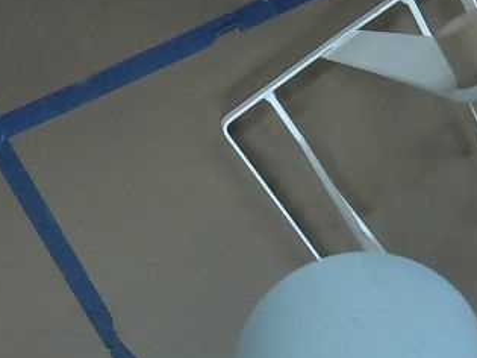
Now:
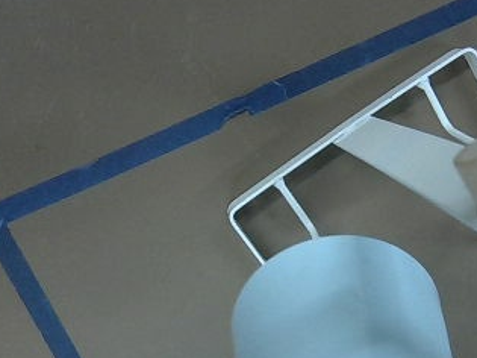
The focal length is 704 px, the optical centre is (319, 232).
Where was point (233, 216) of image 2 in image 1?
[227, 129]
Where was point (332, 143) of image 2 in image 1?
[321, 56]
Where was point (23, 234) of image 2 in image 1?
[24, 148]
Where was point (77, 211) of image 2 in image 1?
[76, 126]
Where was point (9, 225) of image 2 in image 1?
[11, 139]
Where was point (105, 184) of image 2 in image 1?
[102, 99]
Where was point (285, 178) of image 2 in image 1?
[276, 91]
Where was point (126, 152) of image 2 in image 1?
[121, 67]
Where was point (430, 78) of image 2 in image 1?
out of view
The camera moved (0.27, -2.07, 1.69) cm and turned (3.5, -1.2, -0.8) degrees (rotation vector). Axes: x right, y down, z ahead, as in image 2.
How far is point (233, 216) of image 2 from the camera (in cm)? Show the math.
Same point in image 1: (227, 129)
Lens distortion: small
With the camera's turn undone = (227, 129) rotated by (-3.5, 1.2, 0.8) degrees = (244, 172)
Parallax in y = 172 - 216 = -44 px
Pixels from centre = 172 - 232 = -60 px
Depth = (focal length × move down - pixels from centre × move ahead) / parallax = (704 × (-2.07) - (-60) × 1.69) / (-44) = (-1457.28 - (-101.4)) / (-44) = -1355.88 / (-44) = 30.8 cm
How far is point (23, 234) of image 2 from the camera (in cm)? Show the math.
Same point in image 1: (24, 148)
Lens distortion: small
With the camera's turn undone = (24, 148) rotated by (-3.5, 1.2, 0.8) degrees = (44, 188)
Parallax in y = 188 - 234 = -46 px
Pixels from centre = 188 - 232 = -44 px
Depth = (focal length × move down - pixels from centre × move ahead) / parallax = (704 × (-2.07) - (-44) × 1.69) / (-46) = (-1457.28 - (-74.36)) / (-46) = -1382.92 / (-46) = 30.1 cm
